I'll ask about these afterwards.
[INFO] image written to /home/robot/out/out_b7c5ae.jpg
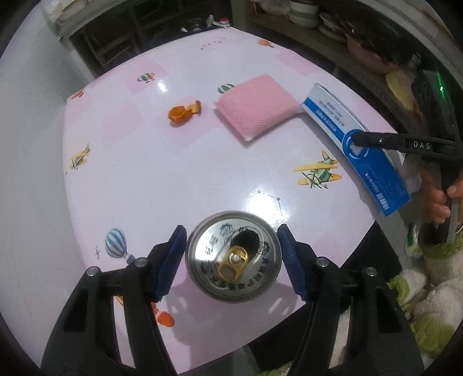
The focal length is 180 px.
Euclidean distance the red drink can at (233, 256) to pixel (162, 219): 5.3 in.
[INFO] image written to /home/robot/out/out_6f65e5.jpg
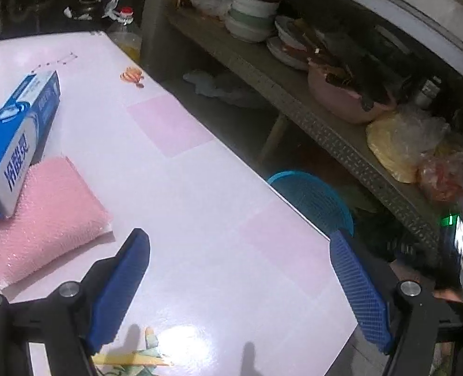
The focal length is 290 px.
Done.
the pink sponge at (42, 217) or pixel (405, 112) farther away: Pixel (405, 112).
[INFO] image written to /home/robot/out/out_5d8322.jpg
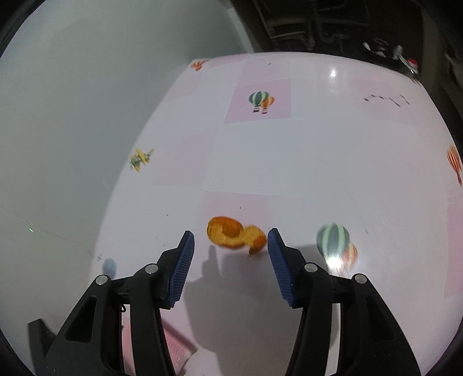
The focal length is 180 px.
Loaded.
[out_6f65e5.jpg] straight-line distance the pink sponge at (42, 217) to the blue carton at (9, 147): 2.3 in.
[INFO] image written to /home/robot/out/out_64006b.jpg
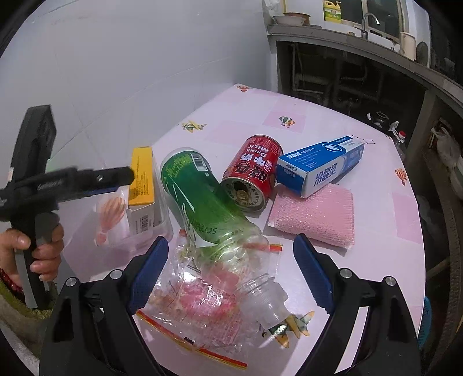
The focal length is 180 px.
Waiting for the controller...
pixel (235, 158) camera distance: 8.7 in.
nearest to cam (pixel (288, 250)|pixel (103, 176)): Pixel (103, 176).
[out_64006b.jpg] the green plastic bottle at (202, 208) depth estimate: 6.6 in.
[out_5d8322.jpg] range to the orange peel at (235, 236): 6.1 in.
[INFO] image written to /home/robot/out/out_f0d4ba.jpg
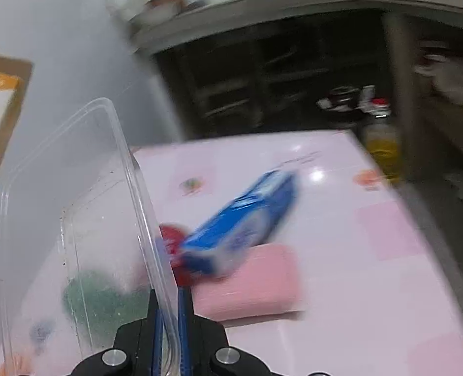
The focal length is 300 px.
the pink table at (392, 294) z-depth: 10.5 in.
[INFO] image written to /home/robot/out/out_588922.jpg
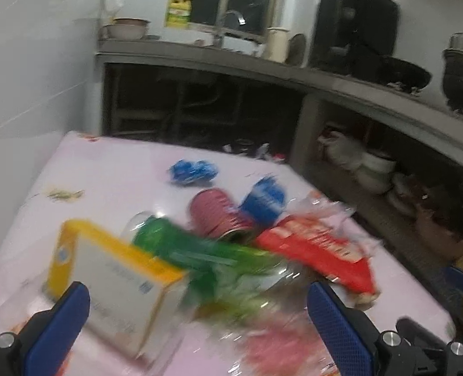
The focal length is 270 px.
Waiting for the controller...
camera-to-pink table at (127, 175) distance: 19.1 in.
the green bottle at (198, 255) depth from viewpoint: 9.1 in.
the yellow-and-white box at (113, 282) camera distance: 7.1 in.
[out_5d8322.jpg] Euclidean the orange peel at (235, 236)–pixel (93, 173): 12.3 in.
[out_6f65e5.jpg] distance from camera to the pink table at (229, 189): 11.6 in.
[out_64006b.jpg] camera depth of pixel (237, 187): 8.3 in.
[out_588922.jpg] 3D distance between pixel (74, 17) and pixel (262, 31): 62.2 in.
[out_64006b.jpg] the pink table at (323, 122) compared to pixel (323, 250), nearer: Pixel (323, 250).
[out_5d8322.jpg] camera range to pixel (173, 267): 3.2 in.
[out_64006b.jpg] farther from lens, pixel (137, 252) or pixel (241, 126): Pixel (241, 126).
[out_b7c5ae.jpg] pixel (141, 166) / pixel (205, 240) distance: 7.1 in.
